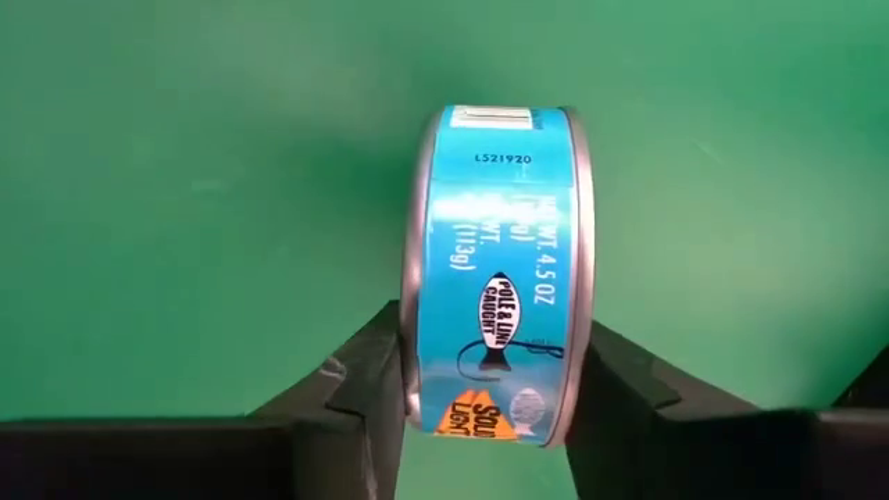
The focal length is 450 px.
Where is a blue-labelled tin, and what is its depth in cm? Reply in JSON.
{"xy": [497, 245], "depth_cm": 8.1}
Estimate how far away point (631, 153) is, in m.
0.16
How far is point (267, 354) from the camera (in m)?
0.19
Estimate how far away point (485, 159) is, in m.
0.09
